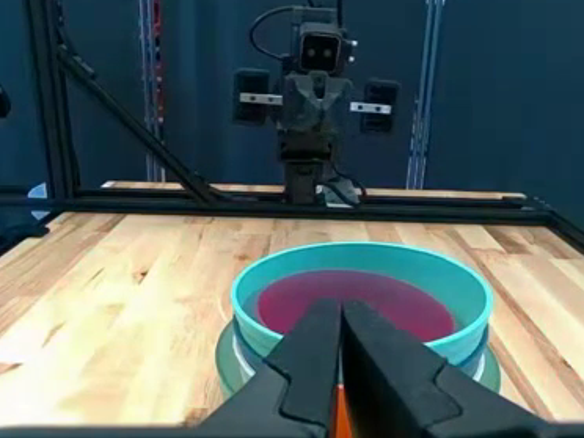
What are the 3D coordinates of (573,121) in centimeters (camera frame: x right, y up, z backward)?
(79.9, 27.6, -144.9)

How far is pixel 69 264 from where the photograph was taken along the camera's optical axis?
571 mm

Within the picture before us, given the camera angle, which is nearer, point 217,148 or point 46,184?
point 46,184

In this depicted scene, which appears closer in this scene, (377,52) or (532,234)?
(532,234)

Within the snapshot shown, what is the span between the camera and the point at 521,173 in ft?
4.95

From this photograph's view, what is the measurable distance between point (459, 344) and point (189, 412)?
19.9 cm

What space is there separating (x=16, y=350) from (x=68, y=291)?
11.0cm

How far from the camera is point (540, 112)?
1445 mm

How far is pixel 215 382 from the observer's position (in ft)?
1.25

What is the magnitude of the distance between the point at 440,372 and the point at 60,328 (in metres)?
0.44

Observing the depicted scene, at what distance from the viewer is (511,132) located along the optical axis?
4.833 ft

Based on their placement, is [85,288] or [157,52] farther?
[157,52]

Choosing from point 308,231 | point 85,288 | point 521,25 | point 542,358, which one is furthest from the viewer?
point 521,25

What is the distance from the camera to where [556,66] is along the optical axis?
140.1 cm

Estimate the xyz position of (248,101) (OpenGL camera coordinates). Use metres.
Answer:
(-0.049, 0.134, -0.588)

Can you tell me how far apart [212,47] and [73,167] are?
2.619 ft

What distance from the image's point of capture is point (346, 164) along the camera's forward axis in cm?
151.8

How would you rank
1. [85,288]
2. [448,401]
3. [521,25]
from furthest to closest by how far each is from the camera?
1. [521,25]
2. [85,288]
3. [448,401]

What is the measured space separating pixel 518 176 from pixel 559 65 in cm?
32.1

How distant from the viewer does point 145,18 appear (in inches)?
53.90

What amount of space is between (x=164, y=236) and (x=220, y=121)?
87.5 cm

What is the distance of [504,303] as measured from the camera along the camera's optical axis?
0.51 metres

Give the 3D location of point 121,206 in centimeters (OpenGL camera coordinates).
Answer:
(-25.1, 1.8, -75.4)
